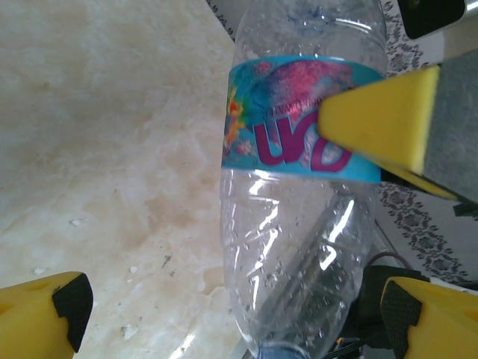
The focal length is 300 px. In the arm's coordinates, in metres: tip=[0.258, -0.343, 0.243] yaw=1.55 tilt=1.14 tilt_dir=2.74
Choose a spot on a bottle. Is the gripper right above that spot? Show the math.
Bottle: pixel (281, 167)
Where the gripper would land: (67, 330)
Error right in the picture ~ 0.012 m
Error up in the picture ~ 0.044 m
Picture right, in the arm's axes = (cos(yaw), sin(yaw)) = (cos(1.55), sin(1.55)) = (0.021, 1.000)
Picture up, in the arm's axes = (-sin(yaw), cos(yaw)) = (-1.000, 0.021)
Move = error right * picture right + error up * picture up = 0.012 * (0.021, 1.000) + 0.044 * (-1.000, 0.021) = (-0.044, 0.013) m
Target = tip + move = (0.258, -0.343) + (-0.044, 0.013) = (0.214, -0.330) m
Length of the move = sqrt((-0.044)**2 + 0.013**2) = 0.046 m
Lined up (within 0.02 m)? 0.046 >= 0.02, so no
